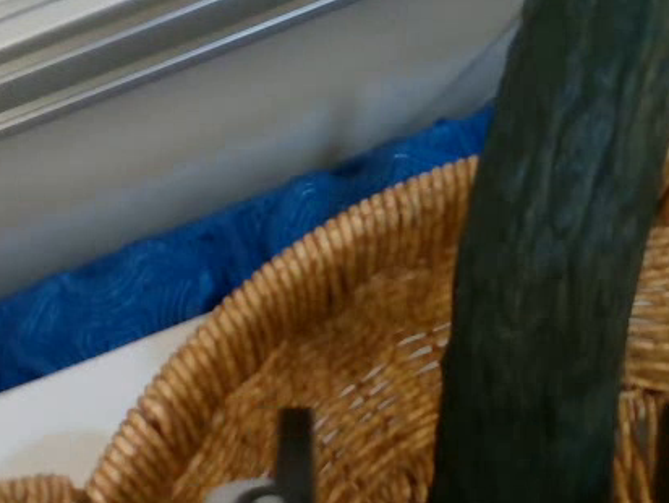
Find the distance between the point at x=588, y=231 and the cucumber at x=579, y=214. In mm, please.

4 mm

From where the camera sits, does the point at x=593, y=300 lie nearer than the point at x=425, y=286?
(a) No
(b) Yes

(b) Yes

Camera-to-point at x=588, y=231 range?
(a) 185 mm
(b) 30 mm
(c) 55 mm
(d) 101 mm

(a) 185 mm

